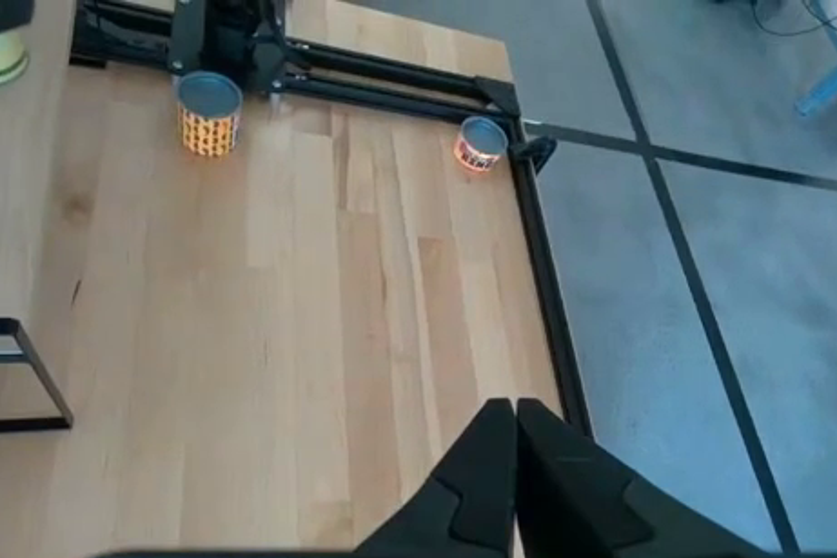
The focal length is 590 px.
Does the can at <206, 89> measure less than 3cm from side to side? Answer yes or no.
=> no
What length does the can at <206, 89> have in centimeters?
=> about 8.3cm
